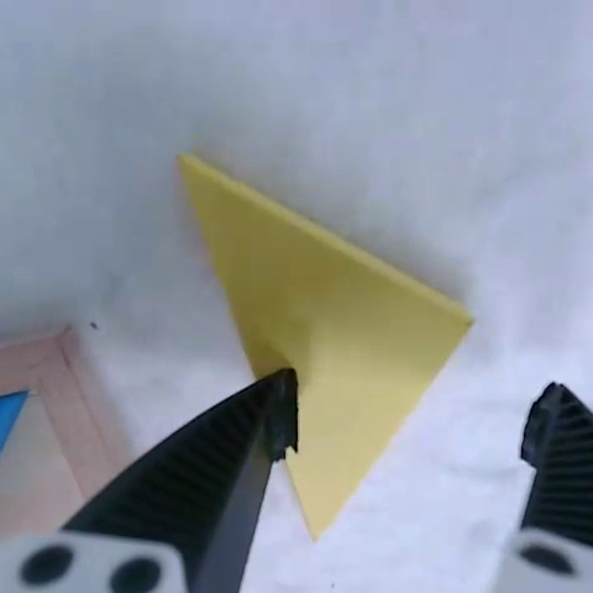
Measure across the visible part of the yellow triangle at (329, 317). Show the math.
True size ~ 4.1 cm
Edge pixels: (244, 348), (423, 284)
Apparent size = sqrt((423 - 244)**2 + (348 - 284)**2) = 190 px
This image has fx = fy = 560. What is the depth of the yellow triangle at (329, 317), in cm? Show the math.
Depth = focal length * true size / apparent size = 560 * 4.1 / 190 = 12.1 cm
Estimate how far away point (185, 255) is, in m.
0.112
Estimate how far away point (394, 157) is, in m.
0.107
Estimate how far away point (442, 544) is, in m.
0.146
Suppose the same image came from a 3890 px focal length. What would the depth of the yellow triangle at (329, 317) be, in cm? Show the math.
Depth = focal length * true size / apparent size = 3890 * 4.1 / 190 = 83.9 cm
